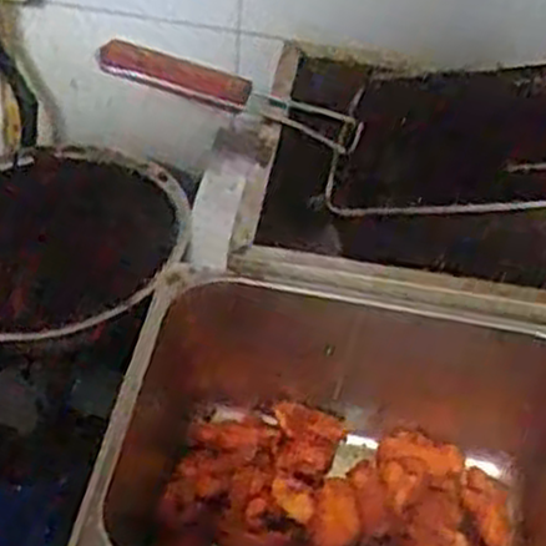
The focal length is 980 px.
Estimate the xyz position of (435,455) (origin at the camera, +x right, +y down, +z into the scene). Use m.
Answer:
(0.128, 0.144, 0.775)

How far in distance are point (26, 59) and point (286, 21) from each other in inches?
11.40

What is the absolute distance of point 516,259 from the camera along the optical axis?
833mm

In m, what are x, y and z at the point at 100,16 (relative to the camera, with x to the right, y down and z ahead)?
(-0.172, -0.252, 0.994)

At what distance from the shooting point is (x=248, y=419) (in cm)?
78.8

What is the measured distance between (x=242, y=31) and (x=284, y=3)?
0.08m

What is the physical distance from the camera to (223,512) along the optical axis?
0.73 metres

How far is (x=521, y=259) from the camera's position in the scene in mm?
829

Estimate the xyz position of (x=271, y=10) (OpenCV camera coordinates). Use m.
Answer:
(-0.003, -0.246, 0.964)

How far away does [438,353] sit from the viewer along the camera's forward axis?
0.72 m

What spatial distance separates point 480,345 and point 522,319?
34 mm

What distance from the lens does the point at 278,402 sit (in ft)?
2.57

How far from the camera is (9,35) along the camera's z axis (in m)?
1.05

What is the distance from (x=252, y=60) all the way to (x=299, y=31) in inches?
3.61

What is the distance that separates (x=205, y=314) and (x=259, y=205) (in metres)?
0.24

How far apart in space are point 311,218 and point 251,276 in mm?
254

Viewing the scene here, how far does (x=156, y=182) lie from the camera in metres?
1.03

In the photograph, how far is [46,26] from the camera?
40.52 inches
